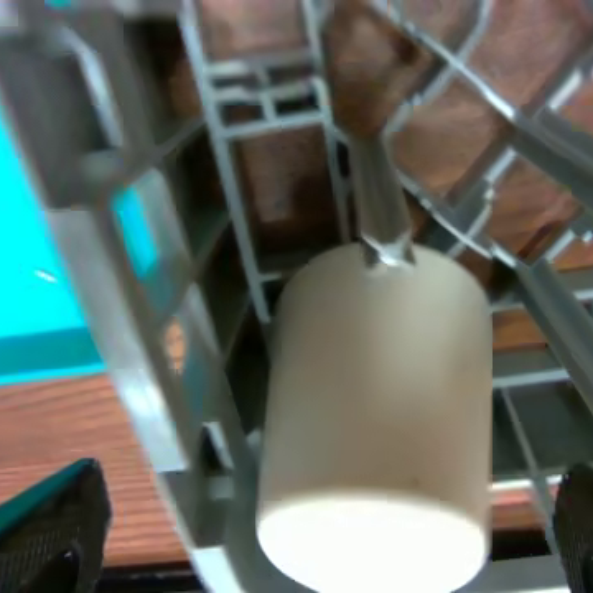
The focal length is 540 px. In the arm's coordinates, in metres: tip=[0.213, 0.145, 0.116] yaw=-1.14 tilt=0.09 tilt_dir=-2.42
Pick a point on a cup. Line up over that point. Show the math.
Cup: at (374, 396)
Going straight down, the gripper lands at: (325, 341)
Gap right in the picture ≈ 0.011 m
Gap up in the picture ≈ -0.006 m
Picture right, in the arm's axes = (cos(yaw), sin(yaw)) = (cos(-1.14), sin(-1.14)) = (0.418, -0.909)
Picture up, in the arm's axes = (-sin(yaw), cos(yaw)) = (0.909, 0.418)
Move = gap right * picture right + gap up * picture up = 0.011 * (0.418, -0.909) + (-0.006) * (0.909, 0.418) = (-0.001, -0.013) m
Target = tip + move = (0.213, 0.145) + (-0.001, -0.013) = (0.212, 0.132) m
Distance to move = sqrt((-0.001)^2 + (-0.013)^2) = 0.013 m
Lined up before the move (within 0.02 m)? 0.013 < 0.02, so yes
